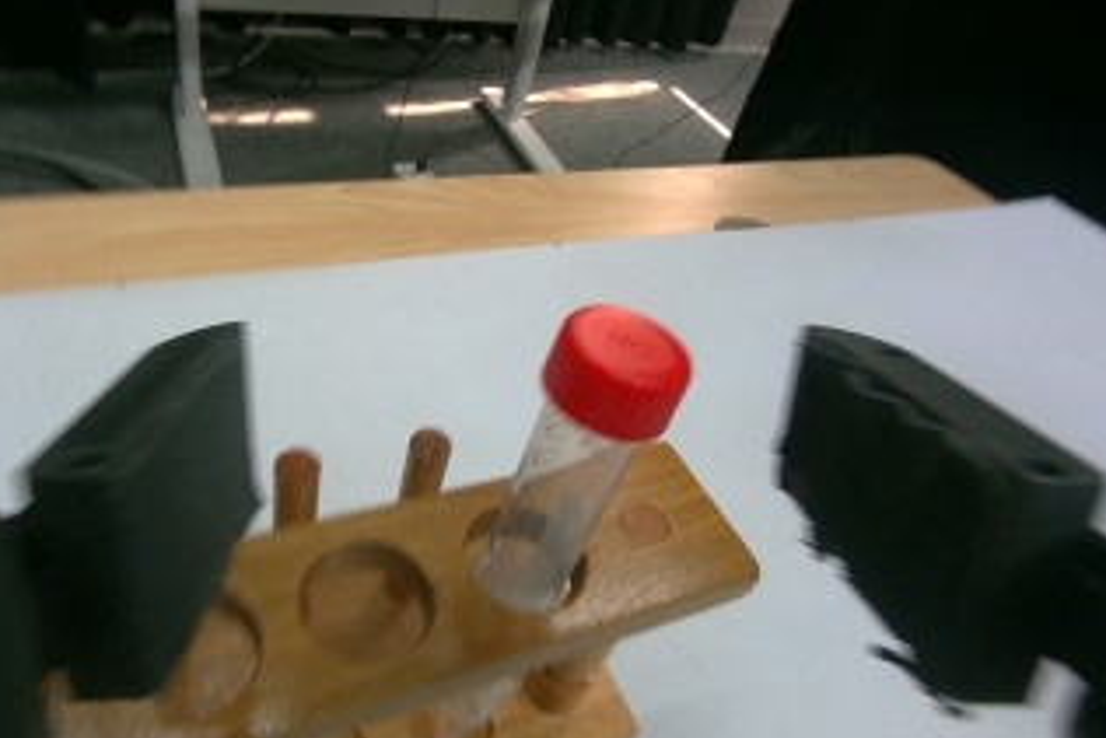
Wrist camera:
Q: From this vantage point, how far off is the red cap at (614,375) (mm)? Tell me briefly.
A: The distance from the camera to the red cap at (614,375) is 108 mm.
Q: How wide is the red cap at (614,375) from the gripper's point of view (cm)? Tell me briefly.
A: A gripper closing on the red cap at (614,375) needs an opening of about 1.9 cm.
